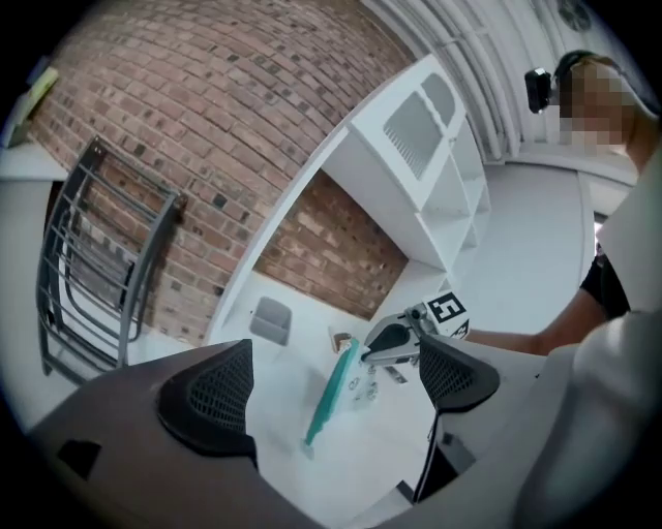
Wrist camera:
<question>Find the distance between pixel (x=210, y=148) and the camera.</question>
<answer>Around 365 millimetres.</answer>
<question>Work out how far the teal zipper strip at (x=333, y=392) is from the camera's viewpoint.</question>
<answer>Around 175 millimetres.</answer>
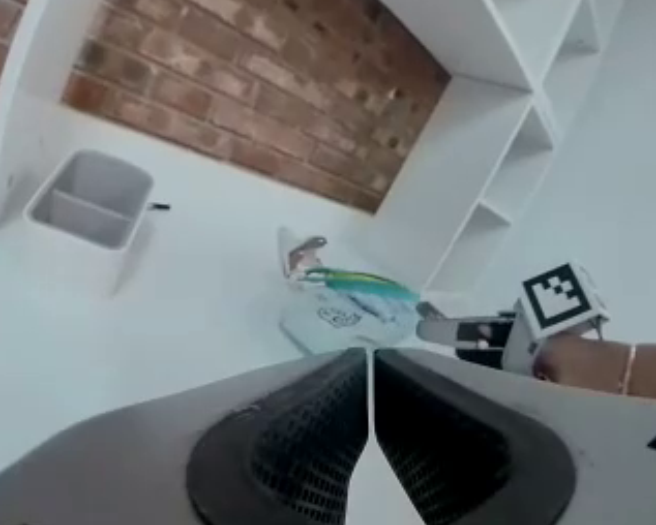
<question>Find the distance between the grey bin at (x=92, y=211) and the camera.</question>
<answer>Around 260 millimetres.</answer>
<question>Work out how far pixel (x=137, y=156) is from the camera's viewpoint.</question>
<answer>Around 443 millimetres.</answer>
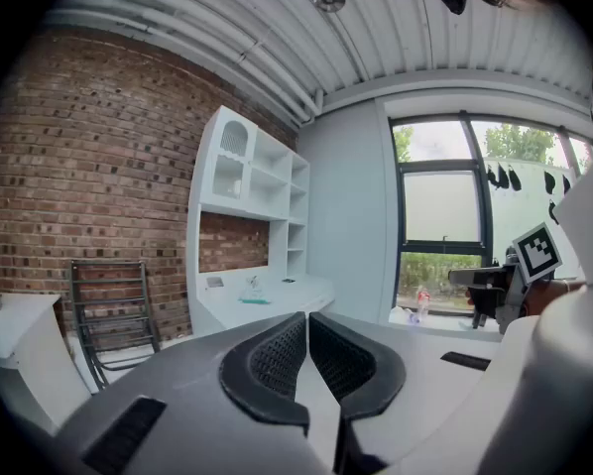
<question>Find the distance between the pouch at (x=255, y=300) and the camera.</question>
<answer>Around 723 millimetres.</answer>
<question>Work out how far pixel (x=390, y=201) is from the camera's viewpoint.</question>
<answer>Around 1176 millimetres.</answer>
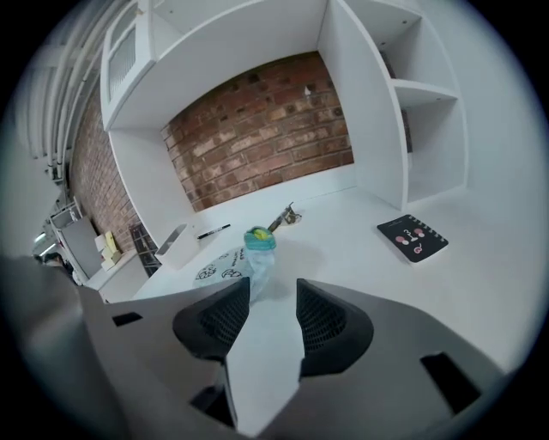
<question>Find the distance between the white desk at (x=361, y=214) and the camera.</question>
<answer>Around 254 millimetres.</answer>
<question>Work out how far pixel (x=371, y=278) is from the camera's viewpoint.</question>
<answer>Around 133 millimetres.</answer>
